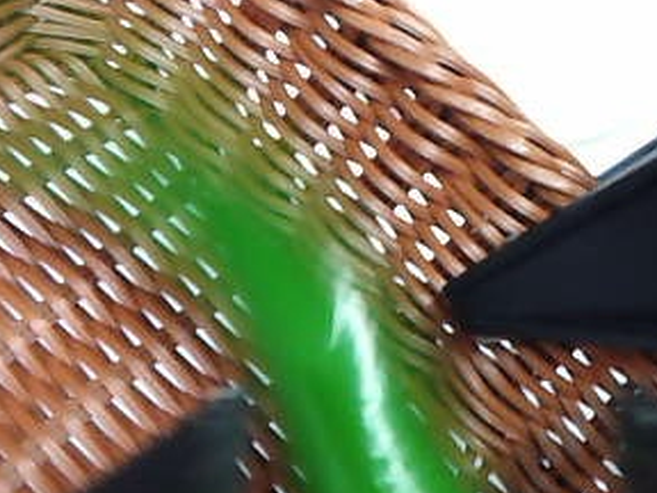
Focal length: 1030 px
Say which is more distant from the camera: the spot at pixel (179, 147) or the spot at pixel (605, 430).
the spot at pixel (179, 147)
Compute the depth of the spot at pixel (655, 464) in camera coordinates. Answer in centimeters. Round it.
11cm
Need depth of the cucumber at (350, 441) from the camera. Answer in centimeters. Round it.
24cm
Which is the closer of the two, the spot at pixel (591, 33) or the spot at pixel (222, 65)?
the spot at pixel (222, 65)
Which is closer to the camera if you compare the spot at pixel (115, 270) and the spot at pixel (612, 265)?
the spot at pixel (612, 265)
